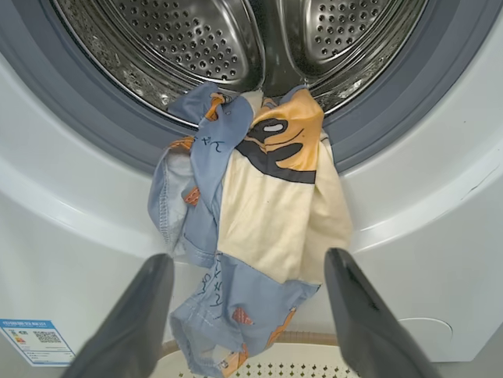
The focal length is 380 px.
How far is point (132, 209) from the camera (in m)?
0.318
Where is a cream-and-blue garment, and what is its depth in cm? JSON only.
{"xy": [248, 207], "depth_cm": 26.8}
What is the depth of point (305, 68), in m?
0.553
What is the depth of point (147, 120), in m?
0.321
